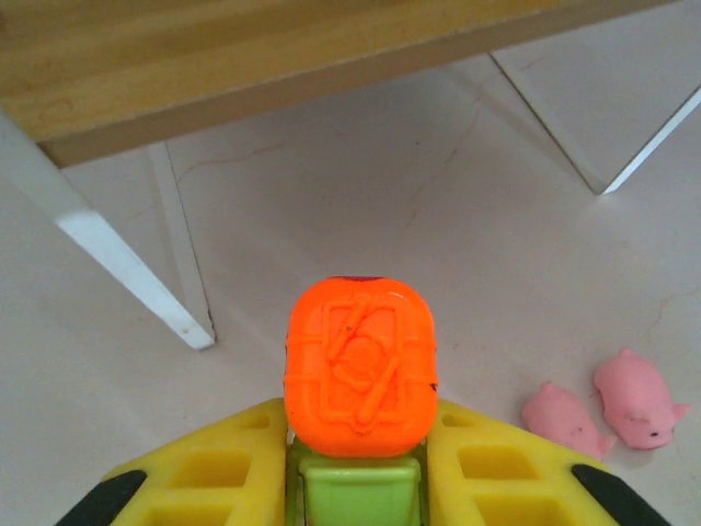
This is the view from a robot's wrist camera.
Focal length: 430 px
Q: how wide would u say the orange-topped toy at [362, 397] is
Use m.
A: Approx. 0.024 meters.
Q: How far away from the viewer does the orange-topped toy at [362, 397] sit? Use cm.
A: Approx. 6.6 centimeters.
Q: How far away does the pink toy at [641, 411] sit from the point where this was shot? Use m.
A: Approx. 0.210 meters.
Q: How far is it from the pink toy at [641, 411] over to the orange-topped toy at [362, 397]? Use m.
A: Approx. 0.209 meters.
